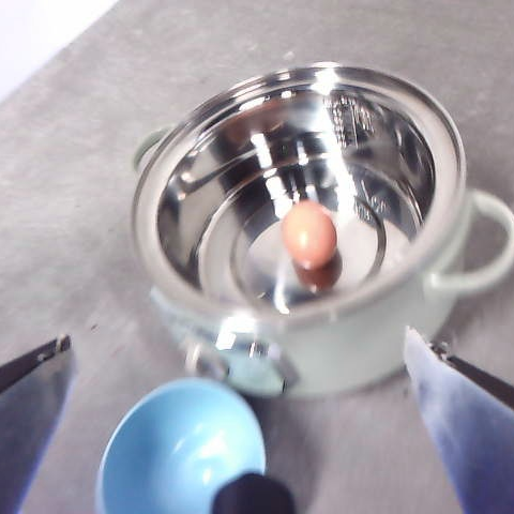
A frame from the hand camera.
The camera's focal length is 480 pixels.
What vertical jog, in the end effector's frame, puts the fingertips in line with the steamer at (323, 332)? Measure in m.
The gripper's vertical error to the steamer at (323, 332), expressed in its own frame, is 0.071 metres down.

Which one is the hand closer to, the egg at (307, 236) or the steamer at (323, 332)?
Weighing the egg at (307, 236) against the steamer at (323, 332), the one closer to the hand is the steamer.

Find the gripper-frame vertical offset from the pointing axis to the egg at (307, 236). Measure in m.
The gripper's vertical error to the egg at (307, 236), expressed in its own frame, is 0.047 metres down.

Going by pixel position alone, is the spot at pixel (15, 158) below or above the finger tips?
The spot at pixel (15, 158) appears above the finger tips in the image.

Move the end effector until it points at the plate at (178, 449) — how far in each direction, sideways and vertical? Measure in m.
To point right at the plate at (178, 449), I need to shift 0.052 metres to the left and 0.205 metres down.

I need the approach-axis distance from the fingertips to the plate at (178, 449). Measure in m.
Along the tool axis, the plate at (178, 449) sits beyond the tool tip by 0.182 metres.

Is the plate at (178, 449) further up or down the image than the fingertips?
In the image, the plate at (178, 449) appears further down.

